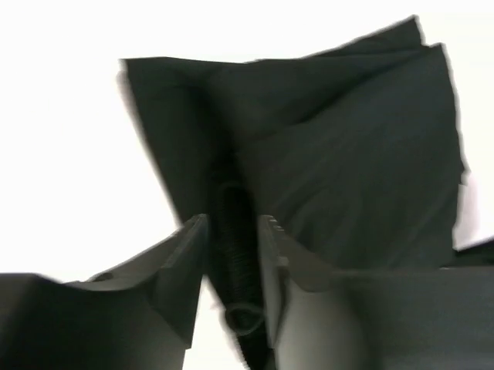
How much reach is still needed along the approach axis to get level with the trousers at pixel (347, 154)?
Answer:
Around 11.3 centimetres.
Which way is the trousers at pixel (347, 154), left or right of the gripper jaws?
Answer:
Right.
